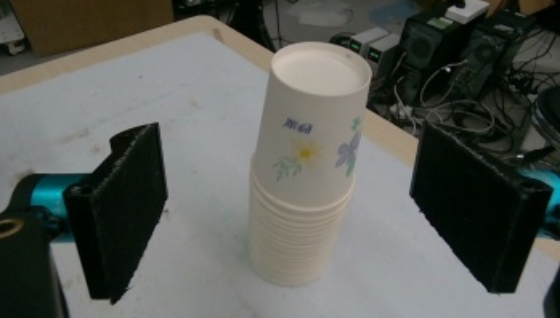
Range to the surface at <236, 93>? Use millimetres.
Roughly 478mm

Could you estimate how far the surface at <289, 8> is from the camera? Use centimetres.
Roughly 225.4cm

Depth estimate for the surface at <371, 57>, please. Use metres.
Roughly 1.627m

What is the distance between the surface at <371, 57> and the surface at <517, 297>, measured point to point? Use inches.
Roughly 57.6in

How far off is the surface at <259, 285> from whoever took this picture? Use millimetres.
Roughly 291mm

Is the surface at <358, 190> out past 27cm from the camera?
Yes

